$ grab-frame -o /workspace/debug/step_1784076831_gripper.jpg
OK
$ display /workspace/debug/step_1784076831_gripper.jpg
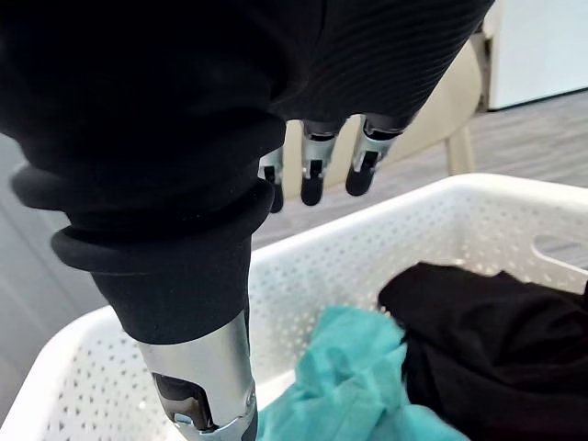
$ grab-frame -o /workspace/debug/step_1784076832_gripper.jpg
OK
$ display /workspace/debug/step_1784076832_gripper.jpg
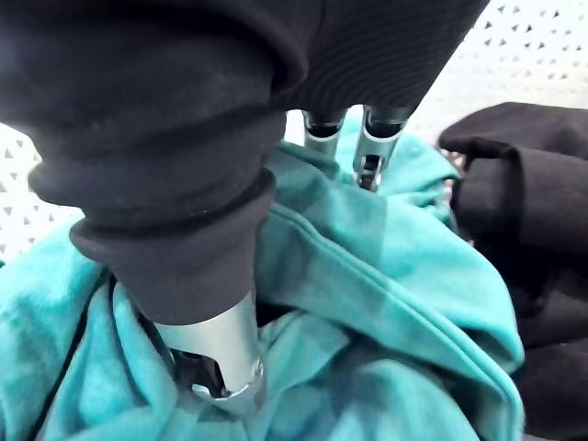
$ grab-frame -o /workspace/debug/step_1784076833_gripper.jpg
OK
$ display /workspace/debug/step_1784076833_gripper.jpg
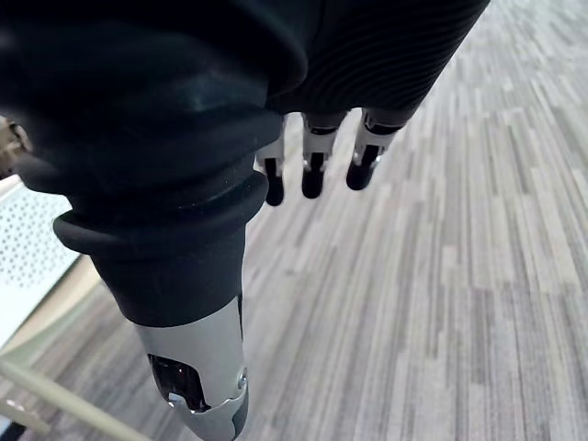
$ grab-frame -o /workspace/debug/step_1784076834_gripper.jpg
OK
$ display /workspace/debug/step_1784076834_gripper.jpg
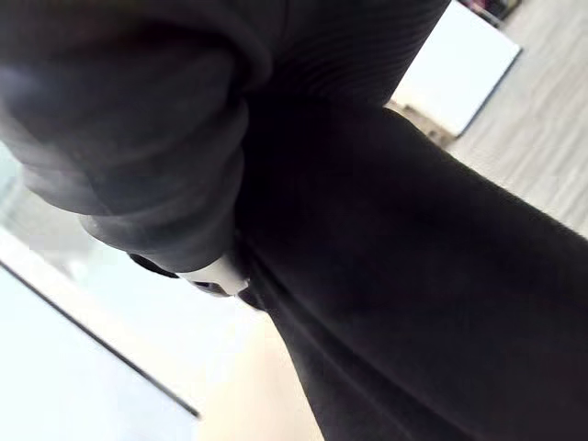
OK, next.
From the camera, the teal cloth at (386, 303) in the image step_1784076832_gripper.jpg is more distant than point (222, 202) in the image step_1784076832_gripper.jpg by 37mm.
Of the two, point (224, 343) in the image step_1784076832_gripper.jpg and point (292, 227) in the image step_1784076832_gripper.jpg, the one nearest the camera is point (224, 343) in the image step_1784076832_gripper.jpg.
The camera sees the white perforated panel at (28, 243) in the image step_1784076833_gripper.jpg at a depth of 471mm.
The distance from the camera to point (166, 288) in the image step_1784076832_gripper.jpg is 65mm.
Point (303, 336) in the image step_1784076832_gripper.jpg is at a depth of 108mm.
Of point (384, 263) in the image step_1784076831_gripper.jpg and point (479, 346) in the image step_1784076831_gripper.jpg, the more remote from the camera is point (384, 263) in the image step_1784076831_gripper.jpg.
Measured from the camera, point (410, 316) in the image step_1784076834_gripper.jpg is 88mm away.
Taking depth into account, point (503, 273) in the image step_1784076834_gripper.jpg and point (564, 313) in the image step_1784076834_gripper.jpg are 17mm apart.
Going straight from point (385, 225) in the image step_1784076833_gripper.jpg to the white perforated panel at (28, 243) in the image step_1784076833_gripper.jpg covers 914mm.
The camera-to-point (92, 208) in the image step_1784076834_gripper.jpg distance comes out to 72mm.
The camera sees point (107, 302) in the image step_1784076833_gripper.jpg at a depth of 1100mm.
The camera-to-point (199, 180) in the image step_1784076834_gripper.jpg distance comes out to 77mm.
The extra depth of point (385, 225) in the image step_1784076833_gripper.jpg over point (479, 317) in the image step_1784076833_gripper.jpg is 319mm.
